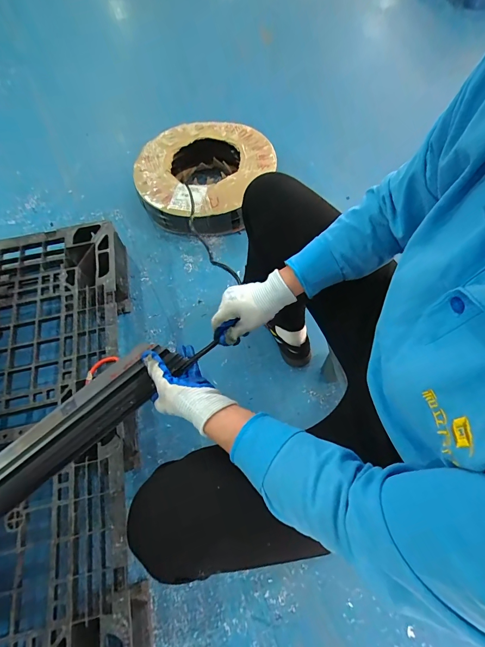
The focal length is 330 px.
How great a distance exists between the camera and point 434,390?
25.5 cm

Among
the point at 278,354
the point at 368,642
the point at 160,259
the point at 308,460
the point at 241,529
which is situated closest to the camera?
the point at 308,460

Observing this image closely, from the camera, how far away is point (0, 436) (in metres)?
0.721

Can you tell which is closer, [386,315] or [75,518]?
[386,315]

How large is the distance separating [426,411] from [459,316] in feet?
0.267

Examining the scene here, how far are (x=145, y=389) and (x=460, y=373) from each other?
1.405 feet

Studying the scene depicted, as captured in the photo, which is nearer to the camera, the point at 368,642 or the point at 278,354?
the point at 368,642

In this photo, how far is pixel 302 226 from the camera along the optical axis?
2.632ft

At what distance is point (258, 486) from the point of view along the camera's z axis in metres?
0.371

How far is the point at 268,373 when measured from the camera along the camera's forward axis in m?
0.890

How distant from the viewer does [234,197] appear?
3.389ft

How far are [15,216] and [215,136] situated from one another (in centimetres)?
74.7

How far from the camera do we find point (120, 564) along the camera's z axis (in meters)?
0.614

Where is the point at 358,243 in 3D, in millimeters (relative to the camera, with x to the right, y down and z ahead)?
(163, -112, 464)

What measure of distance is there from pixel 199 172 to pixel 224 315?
87.1cm

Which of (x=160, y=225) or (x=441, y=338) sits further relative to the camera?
(x=160, y=225)

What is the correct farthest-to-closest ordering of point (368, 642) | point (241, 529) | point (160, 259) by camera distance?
point (160, 259), point (368, 642), point (241, 529)

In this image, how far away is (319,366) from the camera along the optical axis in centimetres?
87.7

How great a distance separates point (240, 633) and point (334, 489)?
56.7cm

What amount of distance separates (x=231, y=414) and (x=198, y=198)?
0.793 metres

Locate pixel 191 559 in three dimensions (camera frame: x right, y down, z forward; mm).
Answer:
(-60, 273, 382)

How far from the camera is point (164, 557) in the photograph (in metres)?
0.381

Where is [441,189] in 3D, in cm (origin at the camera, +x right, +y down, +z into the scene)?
(17.9, -12.1, 29.6)
